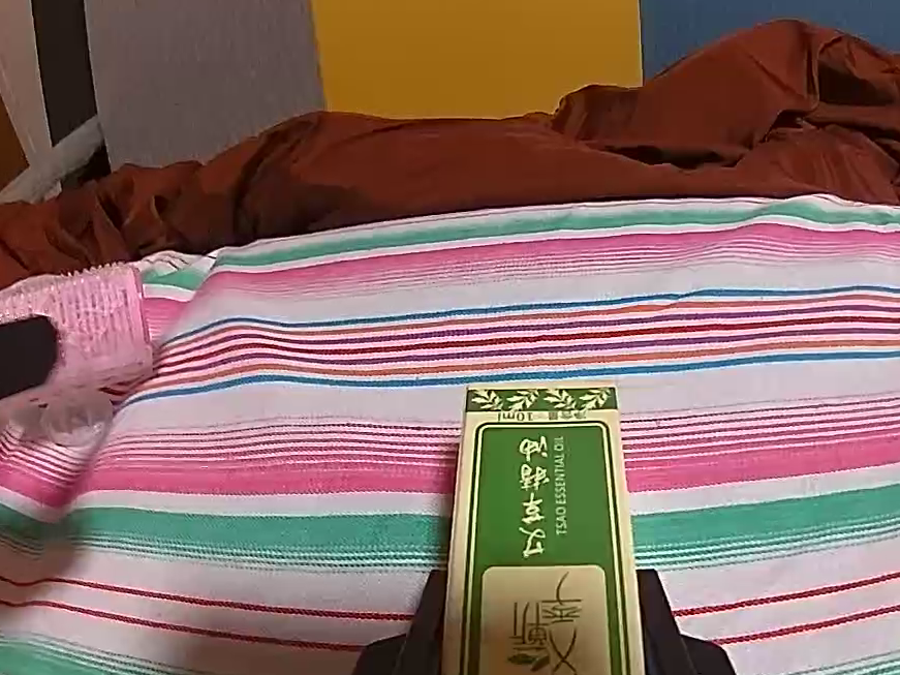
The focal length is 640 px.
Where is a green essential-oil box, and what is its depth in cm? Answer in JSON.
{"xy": [540, 665], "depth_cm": 9.1}
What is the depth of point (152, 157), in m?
0.719
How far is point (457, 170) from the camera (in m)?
0.256
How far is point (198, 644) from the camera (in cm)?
12.5
